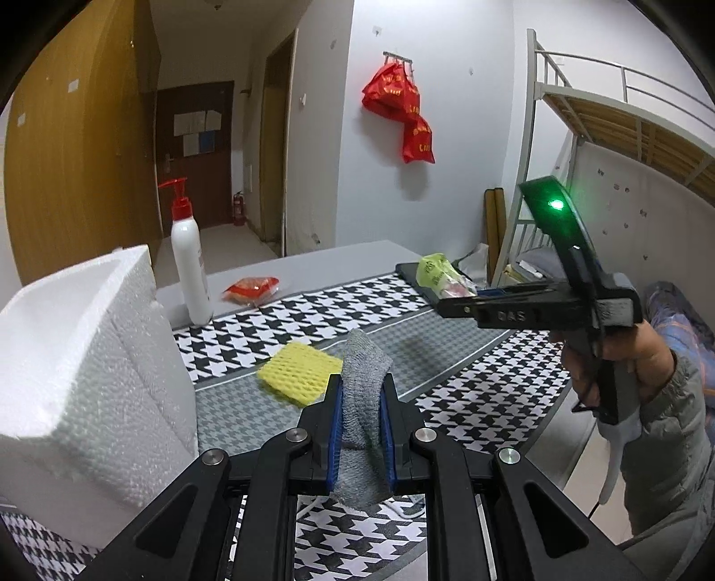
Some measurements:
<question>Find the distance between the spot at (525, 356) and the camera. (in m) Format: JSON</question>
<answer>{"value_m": 0.333}</answer>
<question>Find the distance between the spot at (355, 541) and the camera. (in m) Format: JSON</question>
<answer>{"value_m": 0.146}</answer>
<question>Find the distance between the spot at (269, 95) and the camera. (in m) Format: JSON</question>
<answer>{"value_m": 1.918}</answer>
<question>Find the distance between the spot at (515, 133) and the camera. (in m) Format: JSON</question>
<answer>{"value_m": 1.710}</answer>
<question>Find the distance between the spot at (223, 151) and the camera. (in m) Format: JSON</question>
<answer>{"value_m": 2.840}</answer>
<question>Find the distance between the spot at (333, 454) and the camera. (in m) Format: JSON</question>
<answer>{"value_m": 0.071}</answer>
